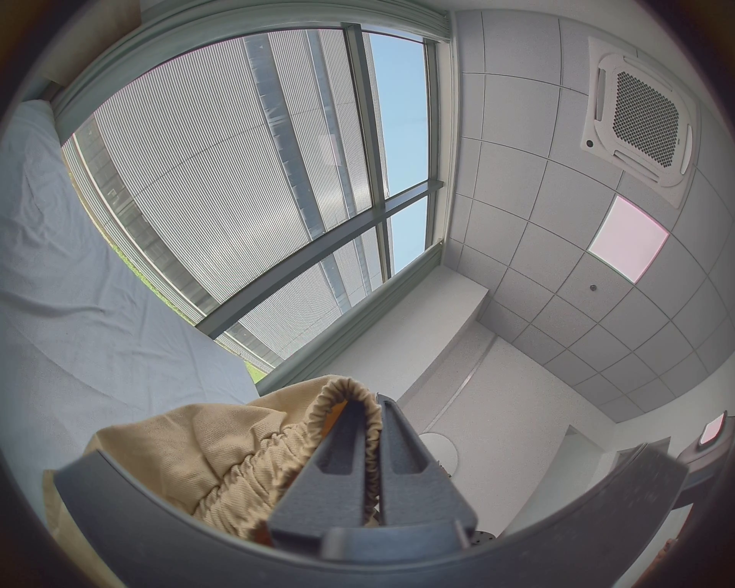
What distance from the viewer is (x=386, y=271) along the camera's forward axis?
218.1 cm

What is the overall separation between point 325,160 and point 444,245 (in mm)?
1890

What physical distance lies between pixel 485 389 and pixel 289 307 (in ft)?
8.53

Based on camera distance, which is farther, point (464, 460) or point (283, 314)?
point (464, 460)

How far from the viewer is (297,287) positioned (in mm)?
1453

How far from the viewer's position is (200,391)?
24.31 inches

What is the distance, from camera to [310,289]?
5.111ft

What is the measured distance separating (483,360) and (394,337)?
1.49 meters

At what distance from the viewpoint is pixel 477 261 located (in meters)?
2.25

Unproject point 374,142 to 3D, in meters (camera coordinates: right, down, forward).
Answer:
(0.061, -1.123, 1.244)

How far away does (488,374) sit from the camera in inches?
92.98

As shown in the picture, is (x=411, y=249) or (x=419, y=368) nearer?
(x=419, y=368)

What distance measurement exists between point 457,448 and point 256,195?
122.19 inches

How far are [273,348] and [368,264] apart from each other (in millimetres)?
1184

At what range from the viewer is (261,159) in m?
0.89

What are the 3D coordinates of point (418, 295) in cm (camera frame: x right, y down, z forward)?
(66.4, 1.1, 247.6)

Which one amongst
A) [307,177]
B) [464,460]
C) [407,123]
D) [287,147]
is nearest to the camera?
[287,147]

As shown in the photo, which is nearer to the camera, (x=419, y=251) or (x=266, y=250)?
(x=266, y=250)

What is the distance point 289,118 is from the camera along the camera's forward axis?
2.790 ft

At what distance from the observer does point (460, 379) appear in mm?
2395

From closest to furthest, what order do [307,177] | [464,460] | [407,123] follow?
[307,177], [407,123], [464,460]

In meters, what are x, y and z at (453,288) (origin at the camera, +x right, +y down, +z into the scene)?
(1.149, -0.084, 2.476)

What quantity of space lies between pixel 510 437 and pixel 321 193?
3.31m
